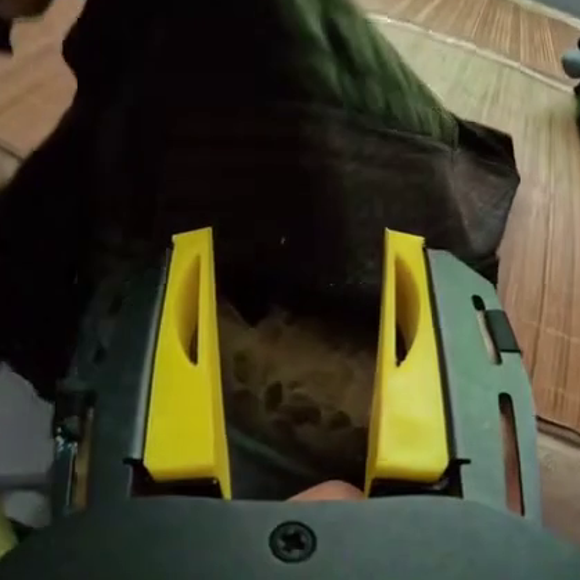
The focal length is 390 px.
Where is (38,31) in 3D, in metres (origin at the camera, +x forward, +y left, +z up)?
(0.644, 0.592, 0.575)

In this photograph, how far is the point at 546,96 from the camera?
0.531 metres

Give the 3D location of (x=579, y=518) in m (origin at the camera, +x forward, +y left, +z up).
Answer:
(0.241, -0.241, -0.202)

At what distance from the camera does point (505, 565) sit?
4.3 cm

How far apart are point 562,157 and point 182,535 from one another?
1.981 feet

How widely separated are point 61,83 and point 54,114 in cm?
10.3

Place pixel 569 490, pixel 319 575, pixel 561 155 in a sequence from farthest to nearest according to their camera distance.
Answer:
pixel 561 155 → pixel 569 490 → pixel 319 575

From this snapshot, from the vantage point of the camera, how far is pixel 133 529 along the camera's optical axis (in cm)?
4.9

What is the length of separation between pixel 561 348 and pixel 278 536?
13.89 inches

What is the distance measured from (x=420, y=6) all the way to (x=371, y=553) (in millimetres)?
1004

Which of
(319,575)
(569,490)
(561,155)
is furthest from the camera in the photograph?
(561,155)

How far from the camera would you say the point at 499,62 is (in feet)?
1.903

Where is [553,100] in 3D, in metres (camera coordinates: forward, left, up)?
(0.527, -0.466, 0.322)

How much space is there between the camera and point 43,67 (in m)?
0.545

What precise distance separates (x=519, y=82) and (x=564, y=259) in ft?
1.334

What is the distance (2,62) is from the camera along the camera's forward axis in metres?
0.570

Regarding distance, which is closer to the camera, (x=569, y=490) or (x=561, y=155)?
(x=569, y=490)

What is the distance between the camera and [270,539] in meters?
0.049

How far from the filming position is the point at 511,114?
1.605ft

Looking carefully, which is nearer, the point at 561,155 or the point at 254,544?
the point at 254,544

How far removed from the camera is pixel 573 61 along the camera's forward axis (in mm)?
463

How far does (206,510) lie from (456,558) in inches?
1.44
